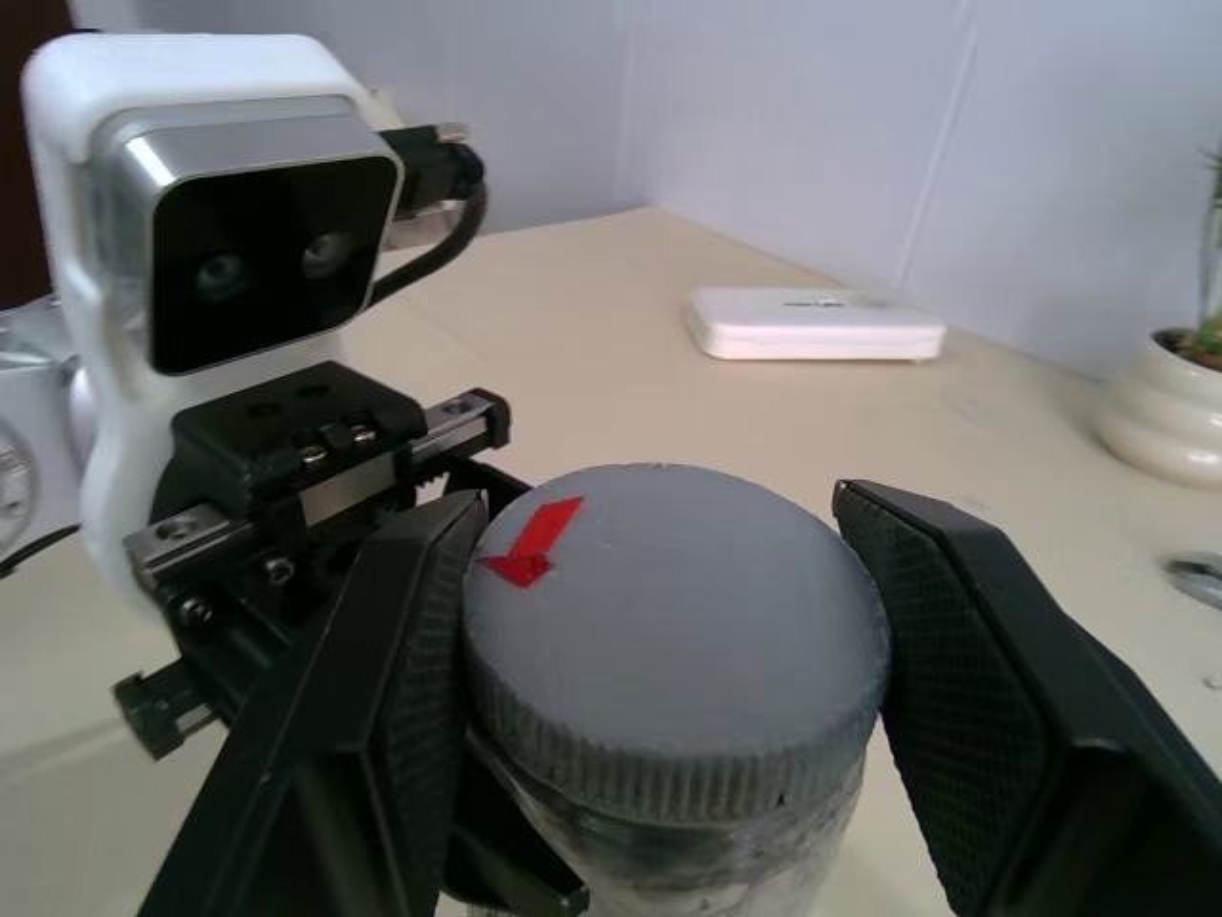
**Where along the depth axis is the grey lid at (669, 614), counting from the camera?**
The camera is 8 cm from the grey lid at (669, 614).

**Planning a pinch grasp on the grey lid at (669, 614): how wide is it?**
Approximately 4 cm.

